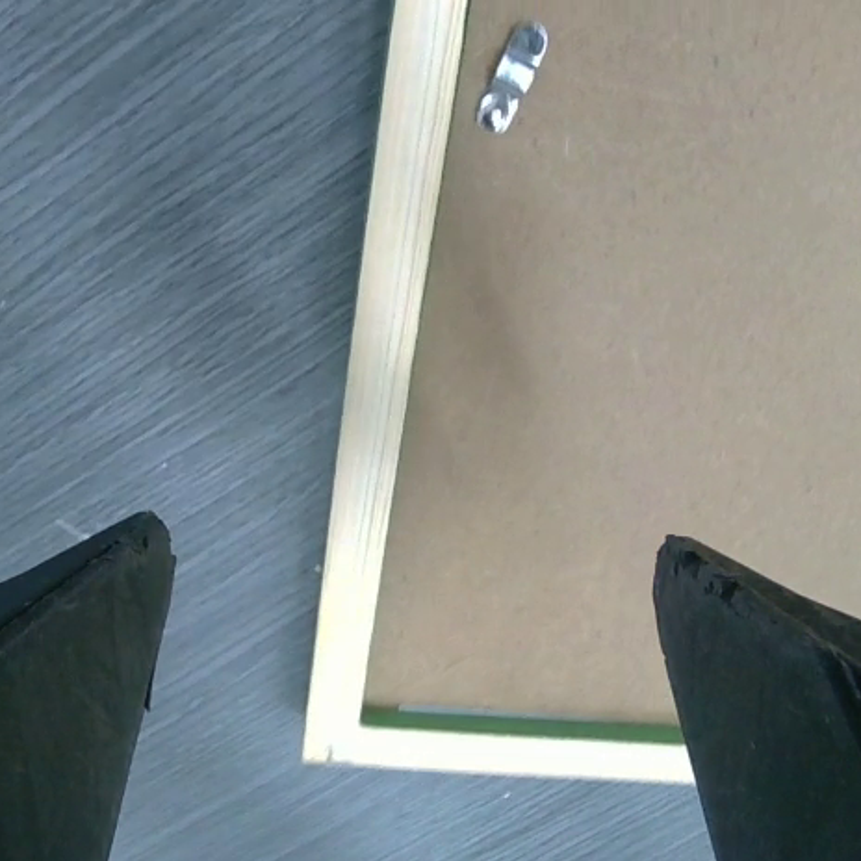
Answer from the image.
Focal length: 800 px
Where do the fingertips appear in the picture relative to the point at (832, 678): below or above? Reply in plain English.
In the picture, the fingertips are above the point at (832, 678).
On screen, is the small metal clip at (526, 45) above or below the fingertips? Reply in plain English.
The small metal clip at (526, 45) appears above the fingertips in the image.
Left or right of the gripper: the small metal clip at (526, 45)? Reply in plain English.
With the gripper as reference, the small metal clip at (526, 45) sits to the right.
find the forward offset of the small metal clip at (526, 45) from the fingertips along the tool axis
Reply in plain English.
Moving straight along its axis, the tool tip reaches the level of the small metal clip at (526, 45) after 4.1 in.
